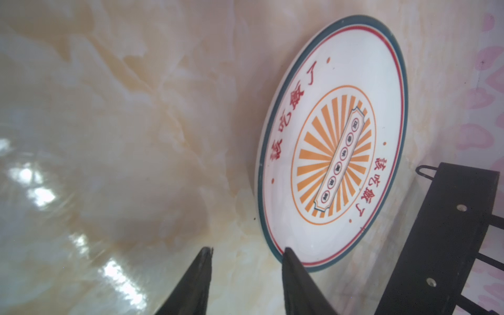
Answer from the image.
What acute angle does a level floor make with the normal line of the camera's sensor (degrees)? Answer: 55
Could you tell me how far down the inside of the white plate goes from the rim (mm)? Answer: 11
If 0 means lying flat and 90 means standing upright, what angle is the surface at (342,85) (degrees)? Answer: 8
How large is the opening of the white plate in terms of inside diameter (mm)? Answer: 167
